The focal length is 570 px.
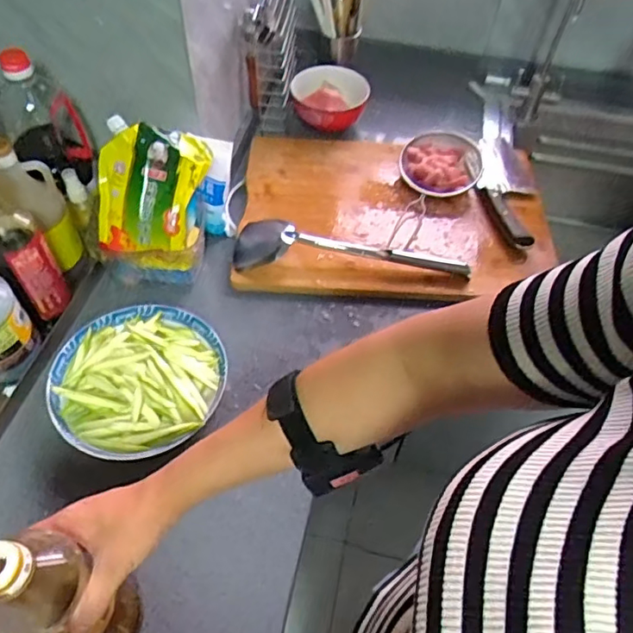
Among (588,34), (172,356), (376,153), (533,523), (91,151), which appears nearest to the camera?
(533,523)

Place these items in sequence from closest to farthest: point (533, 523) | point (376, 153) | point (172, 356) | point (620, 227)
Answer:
point (533, 523), point (172, 356), point (376, 153), point (620, 227)

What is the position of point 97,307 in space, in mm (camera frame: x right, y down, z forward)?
(-311, -13, 809)

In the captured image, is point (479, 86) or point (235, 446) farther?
point (479, 86)

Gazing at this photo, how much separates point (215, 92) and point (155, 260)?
29.9cm

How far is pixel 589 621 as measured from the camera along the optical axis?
0.630 feet

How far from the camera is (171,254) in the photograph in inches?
29.14

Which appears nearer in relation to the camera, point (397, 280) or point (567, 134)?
point (397, 280)

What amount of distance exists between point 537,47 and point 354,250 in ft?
2.065

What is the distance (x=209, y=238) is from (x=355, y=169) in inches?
10.58

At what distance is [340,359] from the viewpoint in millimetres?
408

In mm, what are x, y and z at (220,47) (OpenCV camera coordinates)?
(-143, -402, 848)

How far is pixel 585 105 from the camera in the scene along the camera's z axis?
114.2 cm

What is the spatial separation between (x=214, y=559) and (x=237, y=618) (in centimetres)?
6.1

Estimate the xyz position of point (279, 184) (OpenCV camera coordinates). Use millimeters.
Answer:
(-59, -212, 916)

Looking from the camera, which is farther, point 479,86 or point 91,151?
point 479,86

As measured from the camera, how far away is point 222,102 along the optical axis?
0.899 metres

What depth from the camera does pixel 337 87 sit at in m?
1.024

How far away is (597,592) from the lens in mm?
196

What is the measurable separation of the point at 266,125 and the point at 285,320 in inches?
14.85

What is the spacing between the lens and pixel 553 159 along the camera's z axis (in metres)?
1.142

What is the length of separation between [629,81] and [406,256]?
72.1cm

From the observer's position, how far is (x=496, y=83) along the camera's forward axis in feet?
3.661
